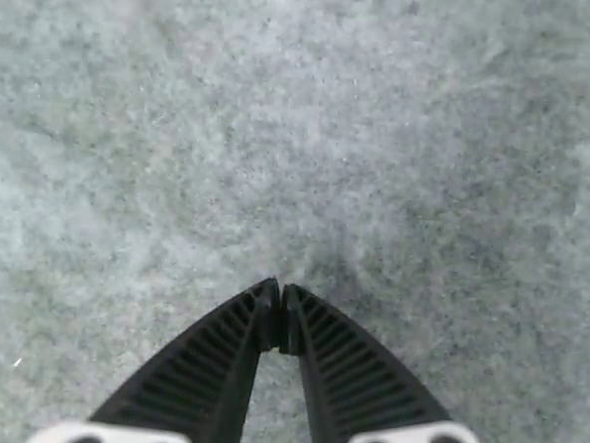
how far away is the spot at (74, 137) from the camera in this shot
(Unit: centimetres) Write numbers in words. Fourteen centimetres
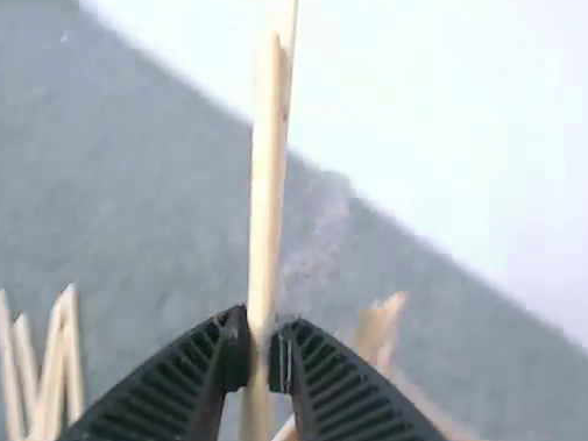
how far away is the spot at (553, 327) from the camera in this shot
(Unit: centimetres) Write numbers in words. Forty-six centimetres
